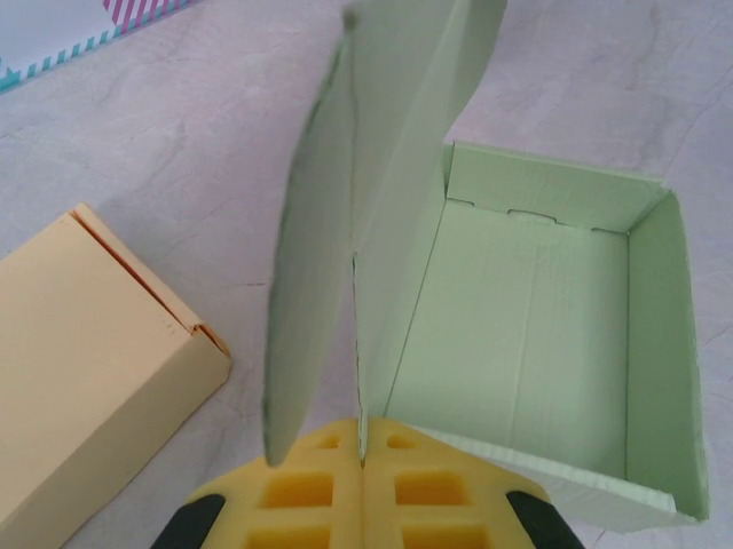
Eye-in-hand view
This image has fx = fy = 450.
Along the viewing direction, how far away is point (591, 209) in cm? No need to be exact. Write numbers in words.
Twenty-three centimetres
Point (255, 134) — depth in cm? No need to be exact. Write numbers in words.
Twenty-nine centimetres
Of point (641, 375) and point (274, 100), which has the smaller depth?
Point (641, 375)
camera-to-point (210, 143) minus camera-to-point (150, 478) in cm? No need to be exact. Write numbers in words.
Nine centimetres
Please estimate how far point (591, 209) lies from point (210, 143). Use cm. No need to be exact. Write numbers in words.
Twenty-three centimetres
